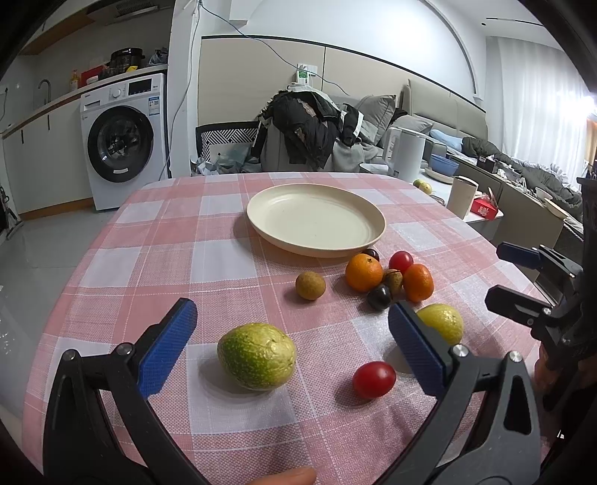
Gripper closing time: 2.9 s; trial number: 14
Question: Which is closest to the camera between the green-yellow guava seen at column 258, row 356 and the point at column 222, row 167? Answer in a sentence.
Answer: Between the green-yellow guava seen at column 258, row 356 and the point at column 222, row 167, the lens is nearest to the green-yellow guava seen at column 258, row 356.

Question: The red cherry tomato seen at column 373, row 379 is how far from the camera? Round it. Answer in a sentence.
Answer: The estimated depth of the red cherry tomato seen at column 373, row 379 from the camera is 14 centimeters.

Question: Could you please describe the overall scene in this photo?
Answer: A table covered with a pink and white checked cloth holds a plate and an assortment of small fruits, with dark gripper jaws reaching in from the front. Behind it is a lived-in room with a kitchen counter and a household appliance on the left, and piled clothes, cushions and a bright curtained window towards the right.

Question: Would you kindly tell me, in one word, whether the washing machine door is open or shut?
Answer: Shut

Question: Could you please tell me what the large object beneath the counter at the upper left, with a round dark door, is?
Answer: A white washing machine

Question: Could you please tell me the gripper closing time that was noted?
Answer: The noted gripper closing time was 2.9 s.

Question: Does the camera see the empty cream plate seen at column 315, row 220 from a shorter distance than the washing machine seen at column 123, row 138?
Answer: Yes.

